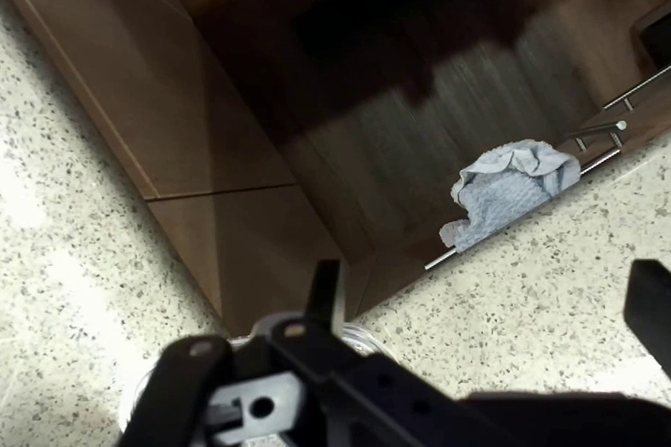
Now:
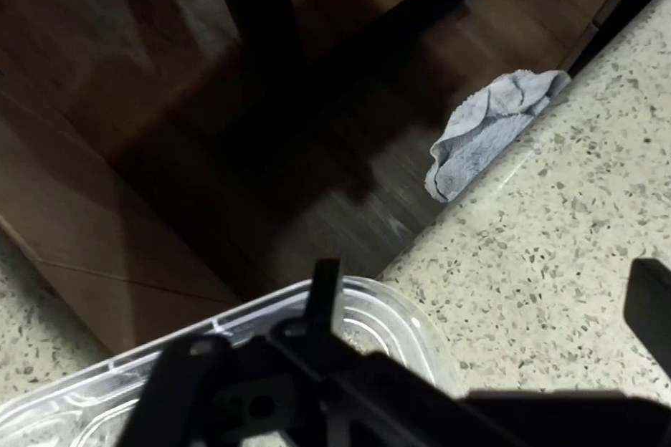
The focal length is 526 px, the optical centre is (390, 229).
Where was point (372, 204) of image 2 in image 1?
[426, 110]
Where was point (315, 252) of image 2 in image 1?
[366, 145]
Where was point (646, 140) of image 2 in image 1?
[597, 257]
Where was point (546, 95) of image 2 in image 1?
[556, 171]
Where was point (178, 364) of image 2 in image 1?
on the gripper
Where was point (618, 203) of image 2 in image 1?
[559, 296]
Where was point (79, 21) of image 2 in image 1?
out of view
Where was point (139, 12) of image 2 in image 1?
out of view
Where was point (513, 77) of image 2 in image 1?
[535, 147]
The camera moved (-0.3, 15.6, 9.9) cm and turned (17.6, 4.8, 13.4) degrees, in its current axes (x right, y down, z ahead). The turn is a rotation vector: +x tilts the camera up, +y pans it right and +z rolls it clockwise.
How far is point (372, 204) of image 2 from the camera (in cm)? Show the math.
Match in image 1: (426, 110)
Lens distortion: small
Without the rotation = (426, 110) rotated by (-17.6, -4.8, -13.4) degrees = (372, 272)
Shift in y = 272 - 204 = 68 px
Pixels from centre = 272 - 229 = 43 px
Depth = (focal length * move down - pixels from centre * move ahead) / shift = (526 * 15.6 - 43 * 9.9) / 68 = (8205.6 - 425.7) / 68 = 7779.9 / 68 = 114.4 cm
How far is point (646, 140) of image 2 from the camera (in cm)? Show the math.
Match in image 1: (597, 257)
Lens distortion: small
Without the rotation = (597, 257) rotated by (-17.6, -4.8, -13.4) degrees = (577, 376)
Shift in y = 376 - 140 = 236 px
Pixels from centre = 376 - 229 = 147 px
Depth = (focal length * move down - pixels from centre * move ahead) / shift = (526 * 15.6 - 147 * 9.9) / 236 = (8205.6 - 1455.3) / 236 = 6750.3 / 236 = 28.6 cm
